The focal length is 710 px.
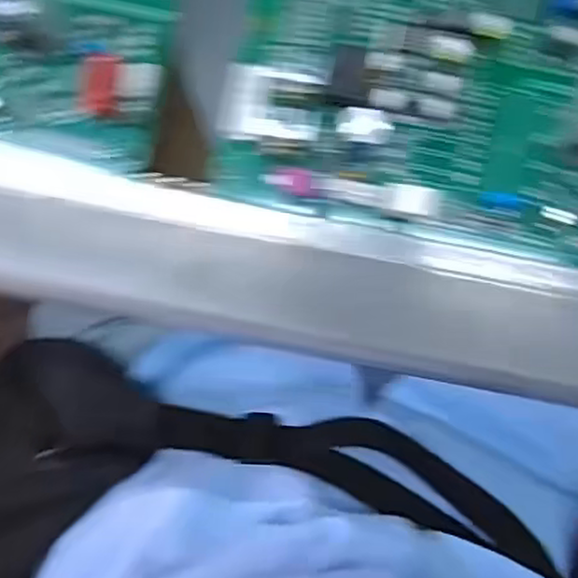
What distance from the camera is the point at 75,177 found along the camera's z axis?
255 mm

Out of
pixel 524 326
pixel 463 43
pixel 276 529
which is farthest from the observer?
pixel 524 326

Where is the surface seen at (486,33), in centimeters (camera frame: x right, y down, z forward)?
(6.7, -8.7, 23.2)

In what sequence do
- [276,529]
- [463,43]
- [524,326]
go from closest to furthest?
[463,43] → [276,529] → [524,326]

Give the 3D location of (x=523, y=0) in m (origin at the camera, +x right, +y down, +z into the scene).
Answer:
(0.086, -0.106, 0.251)

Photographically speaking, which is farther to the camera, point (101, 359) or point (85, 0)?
point (101, 359)

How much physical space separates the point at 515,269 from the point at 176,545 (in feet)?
0.62

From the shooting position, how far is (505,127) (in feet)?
0.83

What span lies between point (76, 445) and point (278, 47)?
8.93 inches

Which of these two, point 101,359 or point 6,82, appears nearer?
point 6,82

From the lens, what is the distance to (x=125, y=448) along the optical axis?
367 millimetres

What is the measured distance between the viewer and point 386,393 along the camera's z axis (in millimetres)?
394

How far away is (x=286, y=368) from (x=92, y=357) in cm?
11.8

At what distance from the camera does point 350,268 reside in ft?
1.34

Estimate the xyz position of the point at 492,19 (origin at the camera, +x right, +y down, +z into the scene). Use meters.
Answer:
(0.069, -0.092, 0.232)

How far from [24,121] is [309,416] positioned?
195 millimetres

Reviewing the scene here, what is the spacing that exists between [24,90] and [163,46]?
0.05 metres

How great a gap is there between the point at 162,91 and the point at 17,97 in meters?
0.05

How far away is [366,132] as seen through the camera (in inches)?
8.89

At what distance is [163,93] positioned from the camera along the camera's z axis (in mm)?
257

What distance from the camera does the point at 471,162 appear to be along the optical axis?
0.839 ft

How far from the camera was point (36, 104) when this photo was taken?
0.26m

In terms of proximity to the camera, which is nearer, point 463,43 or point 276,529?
point 463,43
